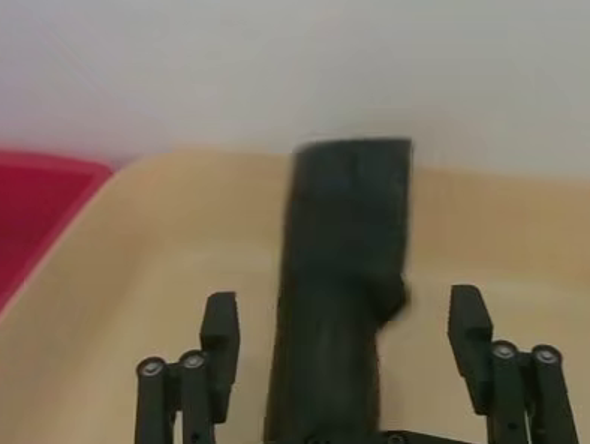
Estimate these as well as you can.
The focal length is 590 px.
Prompt: Guess how far pixel <391, 401> is from the lens. Report lengths in cm. Digits only.
Response: 31.6

Prompt: What's the depth to pixel <270, 171>, in cm? Digits only.
Response: 35.5

Prompt: Can you tell if pixel <11, 249> is more than 74 centimeters away from the camera? Write 1 for yes and 0 for no.
Response: 0

Prompt: Tell me if pixel <482, 87> is nearer to the camera than 70 centimeters. Write 1 for yes and 0 for no.
Response: 1

Prompt: How far away does pixel <420, 197> sit from the point where this was shot, in cm? Digits only.
Response: 34.5

Prompt: how far away is pixel <151, 323> from the camera in this shot
Report lengths in cm. Digits only.
Response: 35.5

Prompt: I'd like the distance from the camera to pixel <330, 87>. Report lengths in cm. Digits only.
Response: 32.2

Prompt: Could you tell me how far apart pixel <391, 401> and pixel <420, 197> really are, in cm? Digits only.
Response: 11.4

